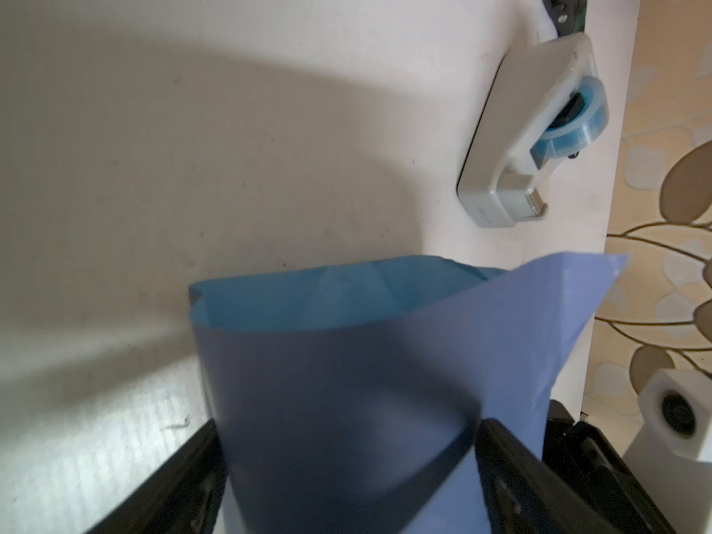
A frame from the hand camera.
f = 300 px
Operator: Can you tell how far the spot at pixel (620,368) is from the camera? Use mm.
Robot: The camera is 531 millimeters from the spot at pixel (620,368).
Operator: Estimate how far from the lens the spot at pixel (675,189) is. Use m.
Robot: Roughly 0.446 meters from the viewpoint.
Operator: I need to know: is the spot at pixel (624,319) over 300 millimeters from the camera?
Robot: Yep.
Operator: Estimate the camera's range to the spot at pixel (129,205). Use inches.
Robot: I'd estimate 3.8 inches.
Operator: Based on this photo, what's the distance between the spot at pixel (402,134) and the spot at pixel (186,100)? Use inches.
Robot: Approximately 4.2 inches.
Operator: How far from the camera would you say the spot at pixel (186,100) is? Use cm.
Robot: Approximately 10.1 centimeters.
